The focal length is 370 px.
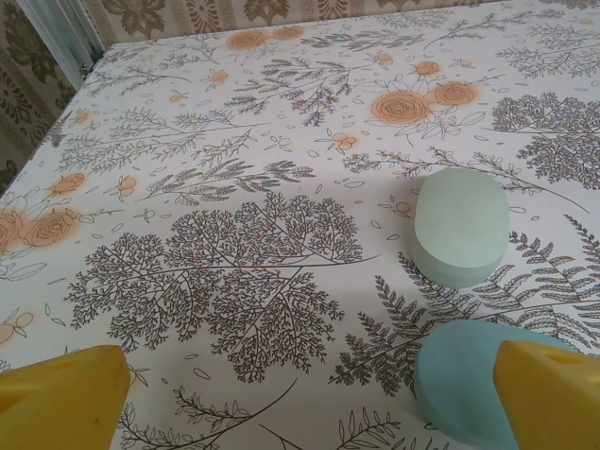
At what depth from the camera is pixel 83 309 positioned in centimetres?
18.8

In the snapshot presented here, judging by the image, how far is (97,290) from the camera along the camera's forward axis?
194mm

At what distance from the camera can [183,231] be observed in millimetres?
212

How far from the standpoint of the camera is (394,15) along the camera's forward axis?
0.35 metres

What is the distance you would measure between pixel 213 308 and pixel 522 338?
13.1 centimetres

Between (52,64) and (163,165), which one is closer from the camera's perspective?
(163,165)

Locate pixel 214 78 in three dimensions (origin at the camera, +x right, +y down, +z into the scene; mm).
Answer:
(-74, -126, 316)

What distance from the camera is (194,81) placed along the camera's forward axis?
31.8 centimetres

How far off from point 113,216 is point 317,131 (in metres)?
0.14

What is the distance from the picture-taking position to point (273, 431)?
0.14 metres

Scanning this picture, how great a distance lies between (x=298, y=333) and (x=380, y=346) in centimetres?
3.6

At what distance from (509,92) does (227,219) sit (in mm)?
215

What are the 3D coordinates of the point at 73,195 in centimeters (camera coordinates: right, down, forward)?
(-15.1, -2.0, 24.4)

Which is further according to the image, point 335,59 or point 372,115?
point 335,59

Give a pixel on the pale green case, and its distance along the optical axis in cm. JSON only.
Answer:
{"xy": [461, 226], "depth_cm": 16.2}

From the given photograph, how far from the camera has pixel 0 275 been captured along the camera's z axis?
20.9 centimetres

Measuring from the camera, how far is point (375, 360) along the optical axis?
0.15 m

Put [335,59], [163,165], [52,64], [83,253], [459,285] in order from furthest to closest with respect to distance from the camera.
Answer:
[52,64] → [335,59] → [163,165] → [83,253] → [459,285]

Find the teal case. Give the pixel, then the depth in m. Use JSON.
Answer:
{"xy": [461, 390], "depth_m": 0.120}
